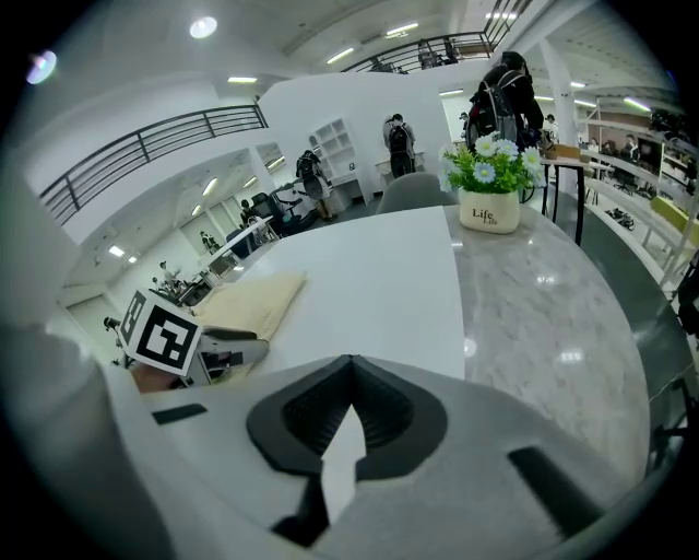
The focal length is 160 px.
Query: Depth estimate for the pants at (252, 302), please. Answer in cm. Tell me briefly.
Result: Roughly 36.2 cm from the viewpoint.
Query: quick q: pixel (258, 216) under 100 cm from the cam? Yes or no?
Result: No
